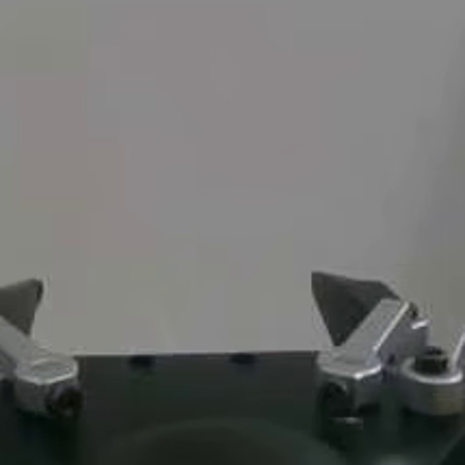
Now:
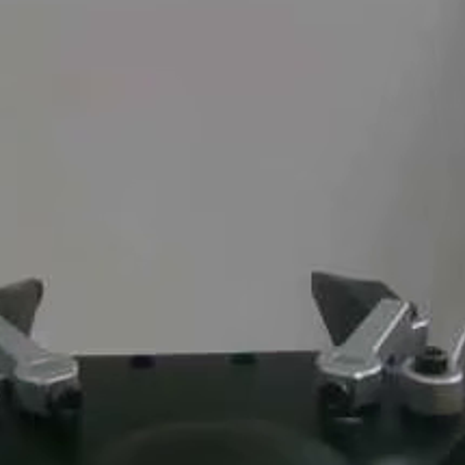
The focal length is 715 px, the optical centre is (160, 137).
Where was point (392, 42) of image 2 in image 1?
[404, 103]
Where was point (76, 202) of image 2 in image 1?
[93, 285]
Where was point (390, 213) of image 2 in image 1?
[414, 278]
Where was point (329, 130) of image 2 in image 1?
[346, 197]
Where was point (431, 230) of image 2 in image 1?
[457, 293]
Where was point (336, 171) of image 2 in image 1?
[355, 239]
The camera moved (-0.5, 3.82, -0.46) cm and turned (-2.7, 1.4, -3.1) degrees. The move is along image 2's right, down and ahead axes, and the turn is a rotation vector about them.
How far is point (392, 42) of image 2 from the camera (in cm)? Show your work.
Match in image 1: (404, 103)
Lens distortion: small
Without the rotation = (404, 103) rotated by (2.7, -1.4, 3.1) degrees = (388, 82)
Parallax in y = 82 - 42 = 40 px
Pixels from centre = 82 - 137 = -55 px
Depth = (focal length * move down - pixels from centre * move ahead) / parallax = (715 * 3.82 - (-55) * (-0.46)) / 40 = (2731.3 - 25.3) / 40 = 2706 / 40 = 67.7 cm
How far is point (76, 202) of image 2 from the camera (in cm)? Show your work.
Match in image 1: (93, 285)
Lens distortion: small
Without the rotation = (93, 285) rotated by (2.7, -1.4, 3.1) degrees = (69, 246)
Parallax in y = 246 - 202 = 44 px
Pixels from centre = 246 - 137 = 109 px
Depth = (focal length * move down - pixels from centre * move ahead) / parallax = (715 * 3.82 - 109 * (-0.46)) / 44 = (2731.3 - (-50.14)) / 44 = 2781.44 / 44 = 63.2 cm
